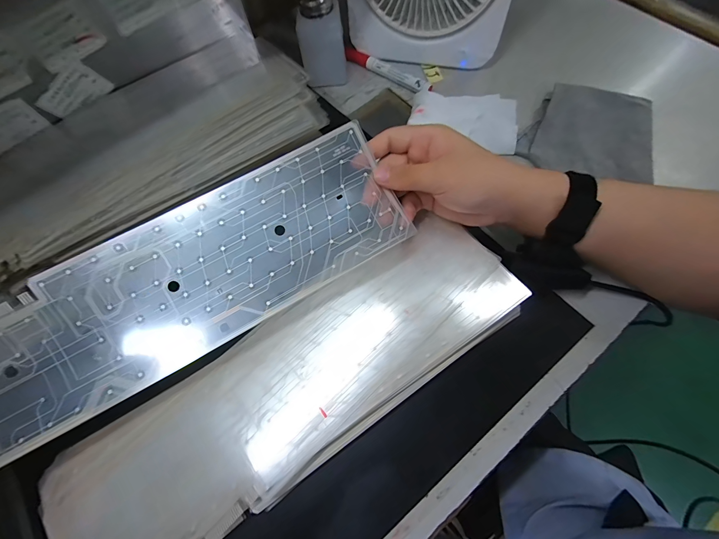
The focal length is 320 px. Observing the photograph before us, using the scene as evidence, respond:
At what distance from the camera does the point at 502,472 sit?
0.413 m

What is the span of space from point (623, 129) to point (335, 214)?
0.353 meters

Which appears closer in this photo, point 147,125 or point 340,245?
point 340,245

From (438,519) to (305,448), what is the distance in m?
0.117

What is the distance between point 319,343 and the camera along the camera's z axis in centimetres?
28.5

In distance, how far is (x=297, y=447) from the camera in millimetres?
256

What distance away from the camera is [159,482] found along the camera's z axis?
10.18 inches

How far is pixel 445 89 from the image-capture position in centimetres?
43.1

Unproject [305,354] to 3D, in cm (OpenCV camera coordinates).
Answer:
(-4.8, 7.5, 28.5)

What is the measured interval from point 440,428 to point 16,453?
0.313 meters

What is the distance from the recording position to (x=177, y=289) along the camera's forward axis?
0.838 feet

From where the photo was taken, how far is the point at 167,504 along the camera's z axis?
252 mm

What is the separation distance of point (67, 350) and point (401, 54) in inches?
19.31

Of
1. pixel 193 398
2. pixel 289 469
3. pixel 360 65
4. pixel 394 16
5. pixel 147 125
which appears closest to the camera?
pixel 289 469

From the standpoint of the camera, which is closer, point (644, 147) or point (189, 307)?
point (189, 307)

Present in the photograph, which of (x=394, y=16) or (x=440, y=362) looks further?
(x=394, y=16)

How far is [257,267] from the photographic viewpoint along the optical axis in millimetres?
264

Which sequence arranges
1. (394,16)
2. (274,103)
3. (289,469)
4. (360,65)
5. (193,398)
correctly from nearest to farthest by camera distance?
(289,469) → (193,398) → (274,103) → (394,16) → (360,65)

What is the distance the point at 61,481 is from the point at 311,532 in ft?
0.683

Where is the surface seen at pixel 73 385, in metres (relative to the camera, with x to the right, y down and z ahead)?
(-0.213, 0.086, 0.240)

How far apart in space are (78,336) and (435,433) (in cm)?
28.8

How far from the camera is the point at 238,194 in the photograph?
0.867ft

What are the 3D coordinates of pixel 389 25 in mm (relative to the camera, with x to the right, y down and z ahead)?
(38, -308, 408)
